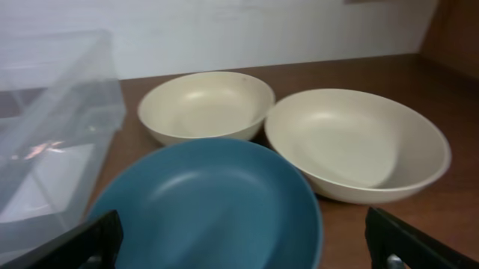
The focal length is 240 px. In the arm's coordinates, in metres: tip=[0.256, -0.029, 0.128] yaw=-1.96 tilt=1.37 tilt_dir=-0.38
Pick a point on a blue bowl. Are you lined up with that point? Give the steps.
Blue bowl: pixel (213, 200)
Going straight down, the gripper lands: below the image
Offset right in the image ≈ -0.032 m
Offset up in the image ≈ 0.115 m
Image right, in the arm's axes = (cos(yaw), sin(yaw)) = (cos(-1.96), sin(-1.96)) = (-0.379, -0.925)
Image up, in the arm's axes = (-sin(yaw), cos(yaw)) = (0.925, -0.379)
Move = offset right · image right + offset up · image up = -0.032 · (-0.379, -0.925) + 0.115 · (0.925, -0.379) = (0.119, -0.014) m
Target = tip + move = (0.256, -0.029) + (0.119, -0.014) = (0.375, -0.043) m
Length of the move = √(0.119² + (-0.014)²) = 0.120 m
Lined up (within 0.02 m)? 0.120 ≥ 0.02, so no
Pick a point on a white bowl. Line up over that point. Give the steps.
White bowl: pixel (368, 149)
Going straight down, the gripper lands: below the image
Offset right in the image ≈ 0.173 m
Offset up in the image ≈ 0.200 m
Image right, in the arm's axes = (cos(yaw), sin(yaw)) = (cos(-1.96), sin(-1.96)) = (-0.379, -0.925)
Image up, in the arm's axes = (-sin(yaw), cos(yaw)) = (0.925, -0.379)
Move = offset right · image right + offset up · image up = 0.173 · (-0.379, -0.925) + 0.200 · (0.925, -0.379) = (0.119, -0.236) m
Target = tip + move = (0.256, -0.029) + (0.119, -0.236) = (0.375, -0.265) m
Length of the move = √(0.119² + (-0.236)²) = 0.264 m
Already lined up (within 0.02 m)? 0.264 ≥ 0.02, so no
